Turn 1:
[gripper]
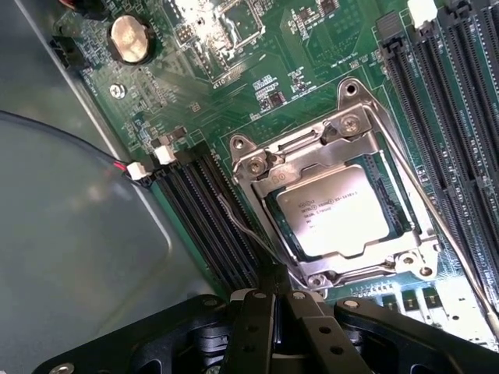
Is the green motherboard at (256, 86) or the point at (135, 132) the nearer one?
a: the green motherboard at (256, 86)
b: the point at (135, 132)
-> a
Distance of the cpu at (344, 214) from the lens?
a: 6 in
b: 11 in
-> a
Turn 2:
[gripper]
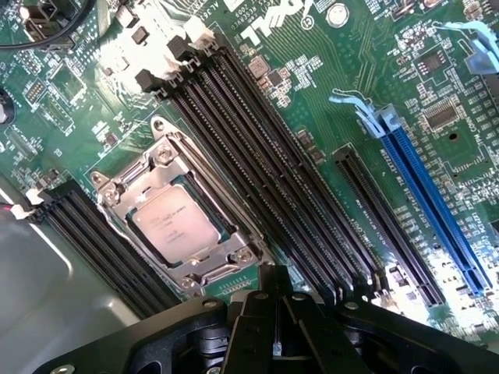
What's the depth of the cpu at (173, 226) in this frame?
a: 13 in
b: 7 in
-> b
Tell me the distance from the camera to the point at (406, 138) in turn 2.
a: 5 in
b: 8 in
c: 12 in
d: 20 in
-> a
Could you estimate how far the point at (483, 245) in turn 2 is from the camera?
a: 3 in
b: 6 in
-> b
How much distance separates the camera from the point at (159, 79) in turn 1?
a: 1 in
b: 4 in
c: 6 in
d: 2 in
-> c
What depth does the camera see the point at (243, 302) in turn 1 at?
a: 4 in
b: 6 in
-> a
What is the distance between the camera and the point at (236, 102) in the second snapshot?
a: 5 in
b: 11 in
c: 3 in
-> a
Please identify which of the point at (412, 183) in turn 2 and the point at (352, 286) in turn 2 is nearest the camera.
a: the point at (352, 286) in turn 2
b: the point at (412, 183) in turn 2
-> b
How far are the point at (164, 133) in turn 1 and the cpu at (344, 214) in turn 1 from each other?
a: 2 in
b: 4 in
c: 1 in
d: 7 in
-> b
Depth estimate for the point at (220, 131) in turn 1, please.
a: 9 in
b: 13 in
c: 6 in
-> c
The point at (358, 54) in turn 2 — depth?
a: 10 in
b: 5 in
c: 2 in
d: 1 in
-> b
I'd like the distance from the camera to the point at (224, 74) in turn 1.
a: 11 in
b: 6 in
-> b
